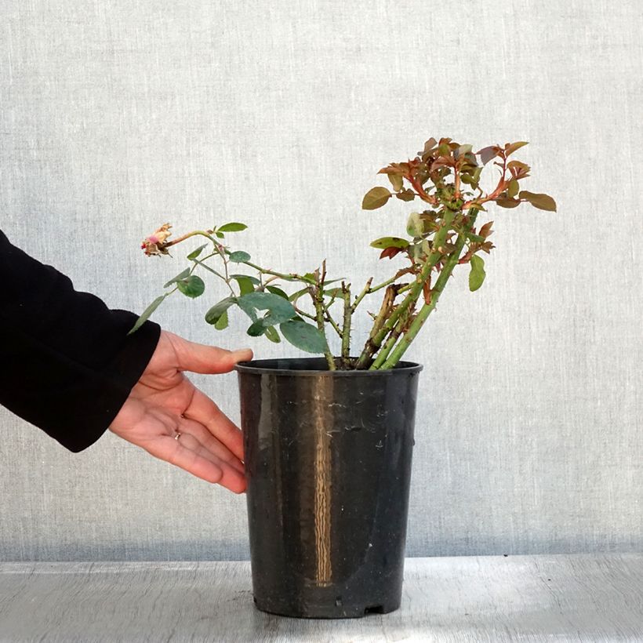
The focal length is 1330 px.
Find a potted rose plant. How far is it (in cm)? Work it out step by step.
Position in the image: (347, 393)
Edges: (277, 612), (426, 142)
Span in the image = √((426 − 277)² + (612 − 142)²) = 493 px
Physical span ≈ 49.3 cm
Depth = focal length × physical span ÷ span in the image = 1330 × 49.3 ÷ 493 = 133.0 cm
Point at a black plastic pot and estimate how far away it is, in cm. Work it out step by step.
Position in the image: (328, 484)
Edges: (323, 360), (330, 616)
Span in the image = √((330 − 323)² + (616 − 360)²) = 256 px
Physical span ≈ 25.6 cm
Depth = focal length × physical span ÷ span in the image = 1330 × 25.6 ÷ 256 = 133.0 cm
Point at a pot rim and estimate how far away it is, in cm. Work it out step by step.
Position in the image: (313, 372)
Edges: (234, 365), (419, 370)
Span in the image = √((419 − 234)² + (370 − 365)²) = 185 px
Physical span ≈ 19.0 cm
Depth = focal length × physical span ÷ span in the image = 1330 × 19.0 ÷ 185 = 136.6 cm
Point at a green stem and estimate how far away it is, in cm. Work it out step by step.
Position in the image: (434, 299)
Edges: (390, 368), (476, 212)
Span in the image = √((476 − 390)² + (368 − 212)²) = 178 px
Physical span ≈ 17.9 cm
Depth = focal length × physical span ÷ span in the image = 1330 × 17.9 ÷ 178 = 133.7 cm
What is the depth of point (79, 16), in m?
1.669
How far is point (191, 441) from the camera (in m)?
1.520
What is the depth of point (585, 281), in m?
1.682
